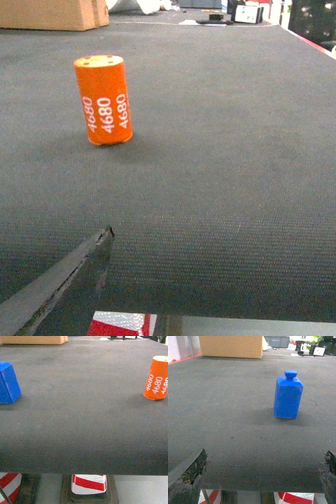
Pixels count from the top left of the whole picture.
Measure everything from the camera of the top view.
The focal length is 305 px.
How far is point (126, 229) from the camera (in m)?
0.21
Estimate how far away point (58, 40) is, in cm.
90.8
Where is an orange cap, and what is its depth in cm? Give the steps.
Location: (104, 99)
Endpoints: (97, 55), (112, 144)
Span in pixels = sqrt((112 - 97)**2 + (144 - 55)**2) = 90 px
Actual span ~ 8.8 cm
Depth = focal length * actual span / span in pixels = 305 * 8.8 / 90 = 29.8 cm
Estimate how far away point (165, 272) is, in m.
0.21
